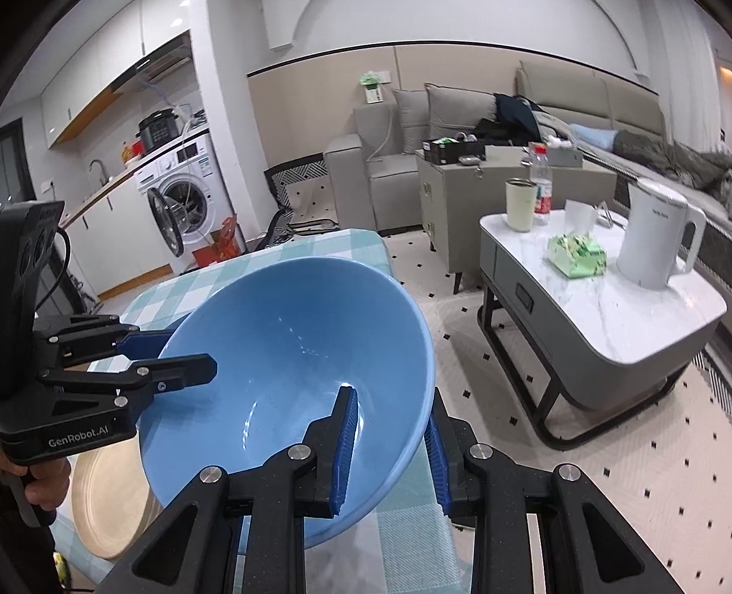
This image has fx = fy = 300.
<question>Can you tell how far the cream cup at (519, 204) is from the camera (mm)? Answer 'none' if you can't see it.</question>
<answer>The camera is 651mm from the cream cup at (519, 204).</answer>
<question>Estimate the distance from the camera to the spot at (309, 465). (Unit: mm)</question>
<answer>That's 71mm.</answer>
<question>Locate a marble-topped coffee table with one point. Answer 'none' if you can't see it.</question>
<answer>(616, 303)</answer>
